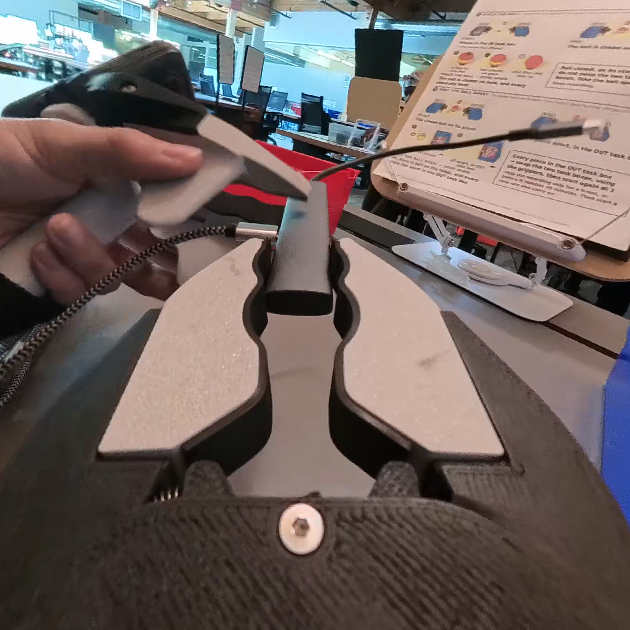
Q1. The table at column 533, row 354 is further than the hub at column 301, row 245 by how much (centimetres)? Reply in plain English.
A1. The table at column 533, row 354 sits 25.0 cm further back.

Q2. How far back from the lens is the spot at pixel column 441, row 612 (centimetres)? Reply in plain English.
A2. 4.9 cm from the camera.

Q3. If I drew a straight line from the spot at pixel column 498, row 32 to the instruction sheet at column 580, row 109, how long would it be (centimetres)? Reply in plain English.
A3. Approximately 16.7 cm.

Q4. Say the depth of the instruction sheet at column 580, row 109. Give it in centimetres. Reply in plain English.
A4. Close to 39.9 cm.

